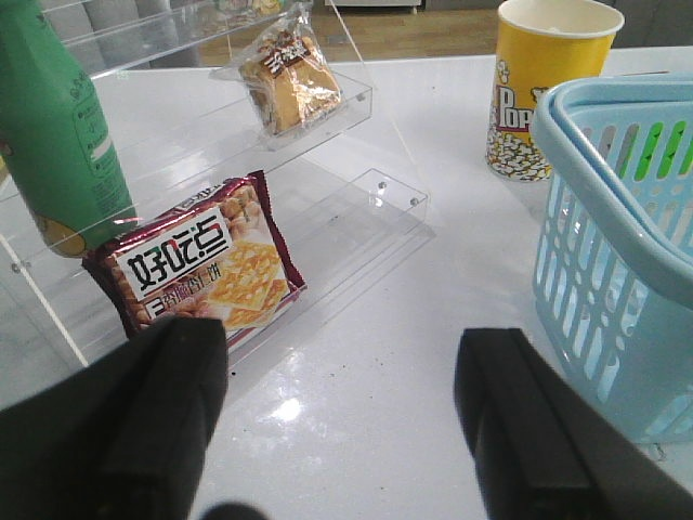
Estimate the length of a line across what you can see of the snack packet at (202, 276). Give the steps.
Real span: about 13.9 cm
Edge pixels: (122, 321), (280, 235)
Apparent span = sqrt((280 - 122)^2 + (321 - 235)^2) = 180 px
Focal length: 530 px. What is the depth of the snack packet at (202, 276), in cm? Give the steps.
Depth = focal length * real span / apparent span = 530 * 13.9 / 180 = 40.9 cm
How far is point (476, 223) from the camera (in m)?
0.55
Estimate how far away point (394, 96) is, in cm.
77.3
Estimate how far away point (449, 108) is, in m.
0.74
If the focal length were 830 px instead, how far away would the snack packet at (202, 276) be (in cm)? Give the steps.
Depth = focal length * real span / apparent span = 830 * 13.9 / 180 = 64.1 cm
